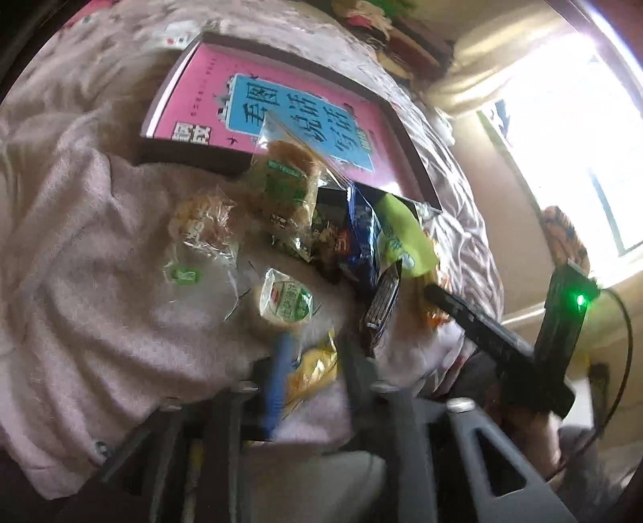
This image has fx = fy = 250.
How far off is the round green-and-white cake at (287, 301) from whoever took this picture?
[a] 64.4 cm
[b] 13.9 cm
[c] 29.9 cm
[b] 13.9 cm
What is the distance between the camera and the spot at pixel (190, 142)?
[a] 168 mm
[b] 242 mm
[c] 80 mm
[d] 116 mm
[d] 116 mm
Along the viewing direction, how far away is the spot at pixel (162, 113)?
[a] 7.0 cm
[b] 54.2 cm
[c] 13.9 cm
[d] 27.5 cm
[c] 13.9 cm
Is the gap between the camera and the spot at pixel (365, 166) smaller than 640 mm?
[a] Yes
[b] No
[a] Yes
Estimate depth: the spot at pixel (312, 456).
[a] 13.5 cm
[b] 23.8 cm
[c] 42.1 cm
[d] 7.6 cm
[a] 13.5 cm
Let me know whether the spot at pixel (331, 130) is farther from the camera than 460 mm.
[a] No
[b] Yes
[a] No
